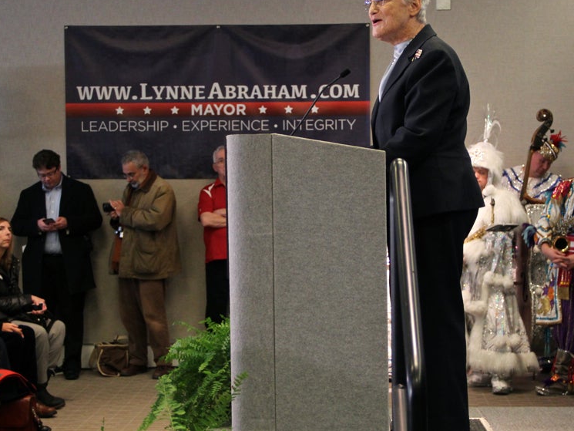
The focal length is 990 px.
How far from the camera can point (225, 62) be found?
299 inches

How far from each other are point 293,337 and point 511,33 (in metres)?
5.57

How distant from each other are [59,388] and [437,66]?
4.73 metres

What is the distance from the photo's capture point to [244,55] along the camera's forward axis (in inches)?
298

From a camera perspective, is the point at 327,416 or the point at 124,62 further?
the point at 124,62

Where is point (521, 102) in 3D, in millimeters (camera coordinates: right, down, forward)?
(1755, -849, 7395)

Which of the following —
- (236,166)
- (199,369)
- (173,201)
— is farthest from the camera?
(173,201)

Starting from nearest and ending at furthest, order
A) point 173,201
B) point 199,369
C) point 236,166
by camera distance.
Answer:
point 236,166 < point 199,369 < point 173,201

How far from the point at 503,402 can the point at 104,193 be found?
11.6 ft

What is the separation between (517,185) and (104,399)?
125 inches

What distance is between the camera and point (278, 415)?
2347 mm

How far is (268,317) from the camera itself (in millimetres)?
2332

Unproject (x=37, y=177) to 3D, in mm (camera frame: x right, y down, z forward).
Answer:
(-1962, -297, 7801)

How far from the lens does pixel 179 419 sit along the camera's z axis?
2.34 meters

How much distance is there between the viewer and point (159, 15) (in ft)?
25.1

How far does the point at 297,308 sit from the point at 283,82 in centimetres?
536

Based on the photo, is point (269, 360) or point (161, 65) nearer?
point (269, 360)

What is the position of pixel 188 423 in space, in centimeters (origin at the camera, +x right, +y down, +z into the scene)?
(-24, 51, 243)

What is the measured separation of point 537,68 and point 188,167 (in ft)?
9.03

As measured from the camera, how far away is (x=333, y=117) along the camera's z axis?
7.54 meters

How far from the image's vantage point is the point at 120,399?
255 inches

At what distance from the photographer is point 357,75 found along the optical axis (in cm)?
752

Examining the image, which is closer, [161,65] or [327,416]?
[327,416]
